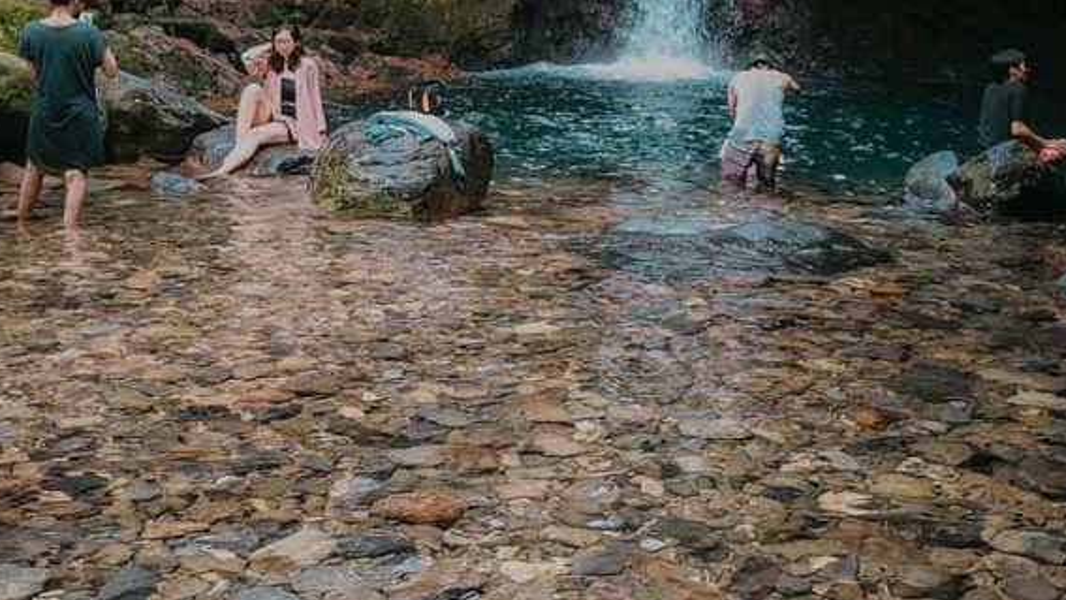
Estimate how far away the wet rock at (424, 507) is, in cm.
373.2
